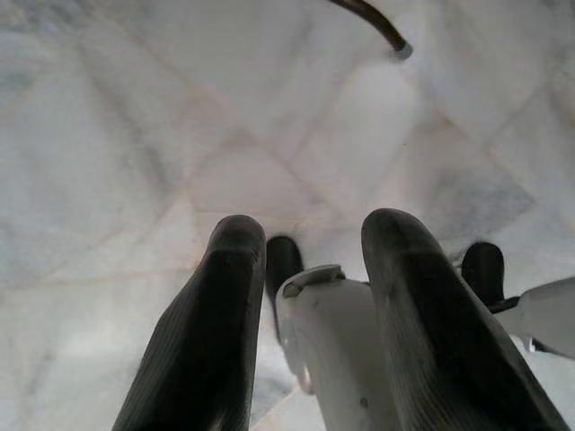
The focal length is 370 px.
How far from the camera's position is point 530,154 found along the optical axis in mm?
672

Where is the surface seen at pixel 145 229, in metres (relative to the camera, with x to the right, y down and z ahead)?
(-0.247, 0.026, 0.625)

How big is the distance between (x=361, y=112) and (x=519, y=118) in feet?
0.97

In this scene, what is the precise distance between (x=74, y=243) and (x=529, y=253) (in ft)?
2.66

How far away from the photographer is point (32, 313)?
0.61 m

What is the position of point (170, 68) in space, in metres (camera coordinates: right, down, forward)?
(-0.207, -0.251, 0.628)

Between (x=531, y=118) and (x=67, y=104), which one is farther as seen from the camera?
(x=531, y=118)

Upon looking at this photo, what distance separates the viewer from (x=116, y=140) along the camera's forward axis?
621mm

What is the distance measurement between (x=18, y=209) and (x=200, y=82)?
37.4cm

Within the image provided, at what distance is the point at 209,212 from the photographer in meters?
0.63

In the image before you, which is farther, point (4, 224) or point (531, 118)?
point (531, 118)

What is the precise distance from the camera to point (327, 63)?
2.130ft

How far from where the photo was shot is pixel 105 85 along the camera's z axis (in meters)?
0.62

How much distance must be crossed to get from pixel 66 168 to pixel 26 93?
140mm

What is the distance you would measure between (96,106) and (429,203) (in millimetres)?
602

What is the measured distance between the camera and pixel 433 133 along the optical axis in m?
0.66

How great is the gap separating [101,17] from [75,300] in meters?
0.48

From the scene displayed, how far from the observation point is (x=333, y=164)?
0.65 meters

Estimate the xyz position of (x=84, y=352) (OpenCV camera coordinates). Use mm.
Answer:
(-350, 235, 619)

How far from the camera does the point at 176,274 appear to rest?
629 mm
